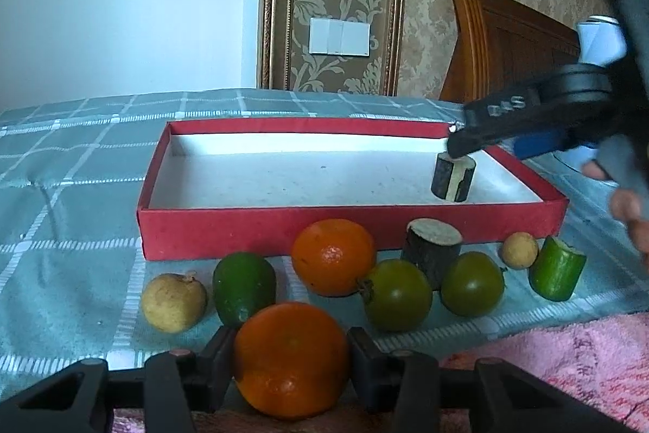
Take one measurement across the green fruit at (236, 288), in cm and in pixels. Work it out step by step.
Physical span ~ 3.3 cm
Opposite edges: (213, 304), (271, 265)
Span in the image = sqrt((271 - 213)**2 + (304 - 265)**2) = 70 px
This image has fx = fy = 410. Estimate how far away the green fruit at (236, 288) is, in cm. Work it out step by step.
Distance = focal length * physical span / span in the image = 410 * 3.3 / 70 = 19.3 cm
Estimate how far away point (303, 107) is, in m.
0.587
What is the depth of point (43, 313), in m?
0.182
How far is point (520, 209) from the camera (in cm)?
25.7
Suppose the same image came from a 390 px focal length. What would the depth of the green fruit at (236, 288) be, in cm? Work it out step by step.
Distance = focal length * physical span / span in the image = 390 * 3.3 / 70 = 18.4 cm
